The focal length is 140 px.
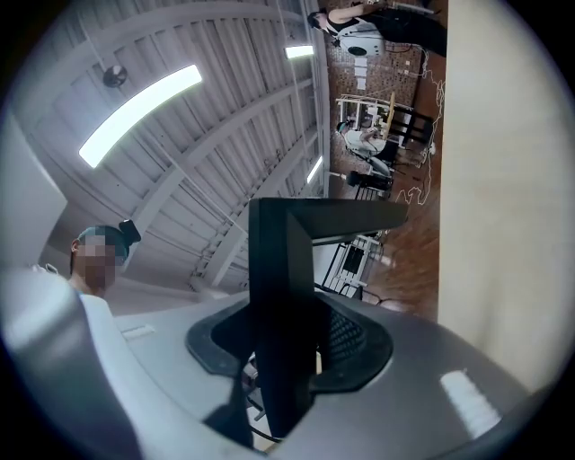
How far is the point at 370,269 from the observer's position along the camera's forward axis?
2859mm

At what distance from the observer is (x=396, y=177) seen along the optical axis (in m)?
2.934

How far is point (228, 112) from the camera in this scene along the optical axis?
156.7 centimetres

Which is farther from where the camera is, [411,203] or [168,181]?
[411,203]

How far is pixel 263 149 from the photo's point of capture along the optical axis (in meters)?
2.548

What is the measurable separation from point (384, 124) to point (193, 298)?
427.6cm

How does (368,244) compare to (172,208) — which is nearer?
(172,208)

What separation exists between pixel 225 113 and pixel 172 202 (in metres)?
1.473

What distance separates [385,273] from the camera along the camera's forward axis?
191.8 centimetres

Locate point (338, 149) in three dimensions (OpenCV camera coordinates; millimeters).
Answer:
(1642, -2662, 4212)

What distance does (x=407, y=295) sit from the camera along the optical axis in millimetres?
1081

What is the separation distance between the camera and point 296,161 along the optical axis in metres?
3.202

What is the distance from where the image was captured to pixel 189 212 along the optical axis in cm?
168.9

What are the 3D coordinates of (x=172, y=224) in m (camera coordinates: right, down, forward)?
(-1.620, -0.024, 1.509)

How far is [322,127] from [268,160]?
7.927 ft

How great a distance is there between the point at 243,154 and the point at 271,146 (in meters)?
0.858

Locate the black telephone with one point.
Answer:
(283,296)

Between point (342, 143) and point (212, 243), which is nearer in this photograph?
point (212, 243)
